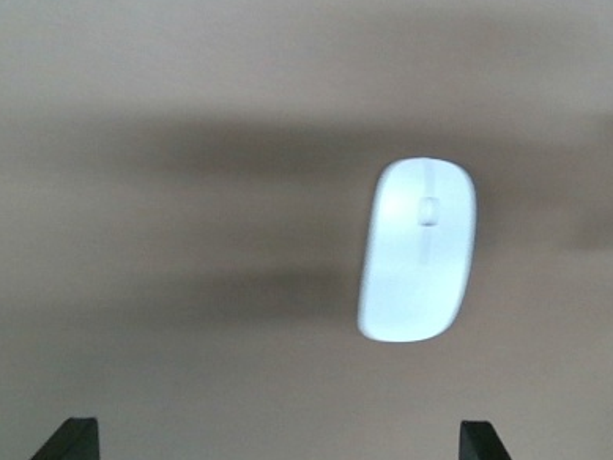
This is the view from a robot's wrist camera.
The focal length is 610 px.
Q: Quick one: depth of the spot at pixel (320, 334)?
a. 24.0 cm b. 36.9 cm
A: b
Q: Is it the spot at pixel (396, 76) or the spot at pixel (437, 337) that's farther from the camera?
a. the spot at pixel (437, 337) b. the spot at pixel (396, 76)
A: a
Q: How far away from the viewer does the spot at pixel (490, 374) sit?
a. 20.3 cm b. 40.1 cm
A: b
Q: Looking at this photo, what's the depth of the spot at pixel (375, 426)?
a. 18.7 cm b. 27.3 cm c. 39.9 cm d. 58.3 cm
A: c
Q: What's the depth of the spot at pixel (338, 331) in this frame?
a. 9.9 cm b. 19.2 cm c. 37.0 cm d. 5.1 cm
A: c
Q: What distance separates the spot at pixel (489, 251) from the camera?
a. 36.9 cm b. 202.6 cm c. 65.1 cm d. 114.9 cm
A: a
